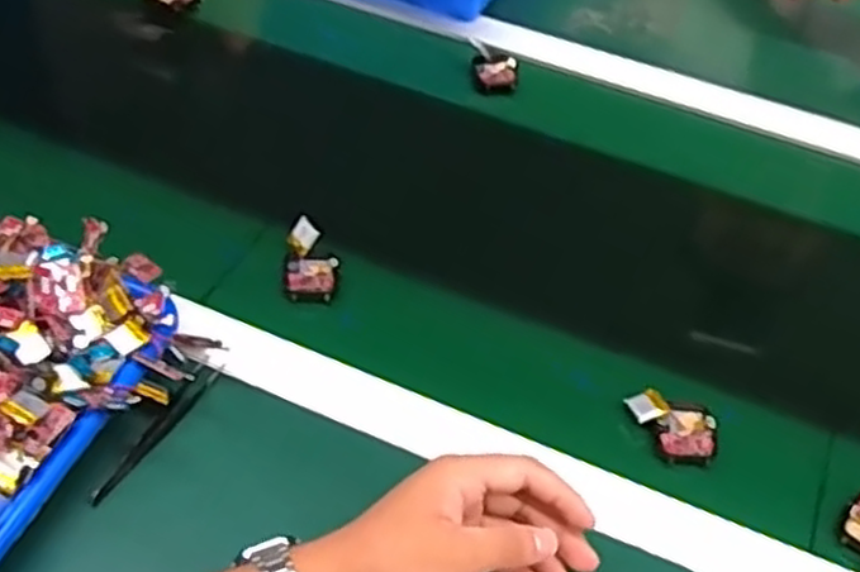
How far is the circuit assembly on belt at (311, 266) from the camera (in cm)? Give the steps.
Edge pixels: (306, 215), (297, 302)
Physical span ≈ 6.0 cm
Apparent span = √((306 − 297)² + (302 − 215)²) = 87 px
Focal length ≈ 900 px
Distance = focal length × physical span ÷ apparent span = 900 × 6.0 ÷ 87 = 62.1 cm
